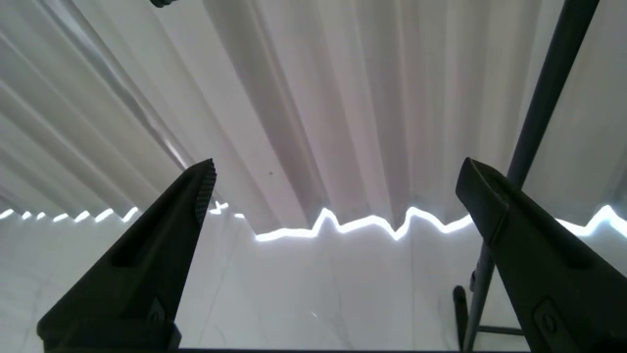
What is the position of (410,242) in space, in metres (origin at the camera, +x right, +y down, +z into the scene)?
(0.372, 0.238, 1.171)

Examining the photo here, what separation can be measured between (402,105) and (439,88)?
11.6cm

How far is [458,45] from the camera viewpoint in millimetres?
715

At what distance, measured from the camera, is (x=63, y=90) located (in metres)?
1.083

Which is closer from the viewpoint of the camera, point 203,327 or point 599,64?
point 599,64

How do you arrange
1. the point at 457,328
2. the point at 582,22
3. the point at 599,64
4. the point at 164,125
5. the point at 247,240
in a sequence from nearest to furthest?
the point at 582,22 → the point at 599,64 → the point at 457,328 → the point at 164,125 → the point at 247,240

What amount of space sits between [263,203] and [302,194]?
18.3cm

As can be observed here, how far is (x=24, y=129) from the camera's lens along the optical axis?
125.8 cm

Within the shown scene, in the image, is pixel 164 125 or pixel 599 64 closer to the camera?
pixel 599 64

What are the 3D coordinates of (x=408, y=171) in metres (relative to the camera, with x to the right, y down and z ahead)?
(0.337, -0.025, 1.095)

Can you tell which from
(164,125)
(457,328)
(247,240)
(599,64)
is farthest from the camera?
(247,240)

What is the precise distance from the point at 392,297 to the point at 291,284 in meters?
0.370

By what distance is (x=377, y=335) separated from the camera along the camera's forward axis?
1010 millimetres

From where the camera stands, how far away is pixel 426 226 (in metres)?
1.191

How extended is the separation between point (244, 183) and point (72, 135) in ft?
2.391

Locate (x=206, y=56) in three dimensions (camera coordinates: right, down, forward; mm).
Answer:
(-272, -319, 824)

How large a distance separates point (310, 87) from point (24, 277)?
68.20 inches

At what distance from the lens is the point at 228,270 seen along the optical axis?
130.3 centimetres

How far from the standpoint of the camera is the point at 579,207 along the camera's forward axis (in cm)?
100.0

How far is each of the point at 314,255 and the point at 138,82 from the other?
858 millimetres

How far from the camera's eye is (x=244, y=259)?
1.316m

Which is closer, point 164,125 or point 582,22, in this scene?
point 582,22

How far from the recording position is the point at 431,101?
85.1cm
